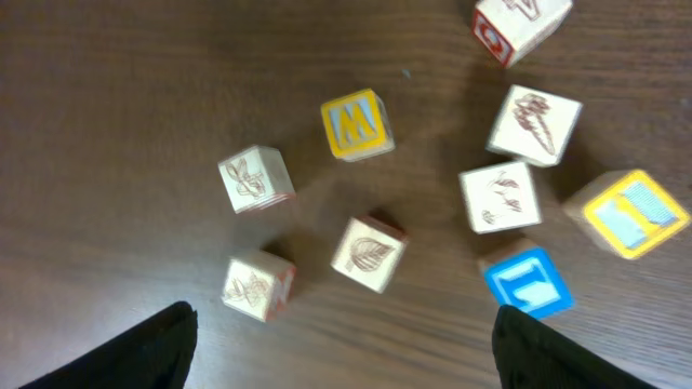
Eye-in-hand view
Estimate depth: the blue-framed block at (530, 281). Reply in plain English.

The depth is 163 mm.

Camera distance of the leaf-print block at (369, 252)? Reply in plain English.

It's roughly 189 mm from the lens.

distance from camera to the point at (505, 144)? Reply in plain English.

The depth is 168 mm.

Can you tell if the point at (608, 245) is closer to the camera than the point at (173, 284)? (Y/N)

Y

How far off is the point at (114, 129) from whoever took this picture? Reply in plain English.

Maybe 275 mm.

In this image, which is closer: the point at (196, 273) or the point at (683, 256)? Reply in plain English.

The point at (683, 256) is closer.

How far does the point at (114, 129) sit from the leaf-print block at (369, 252)? Reply in plain English.

Somewhere around 229 mm.

distance camera the point at (67, 202)
Reply in plain English.

Roughly 291 mm from the viewpoint.

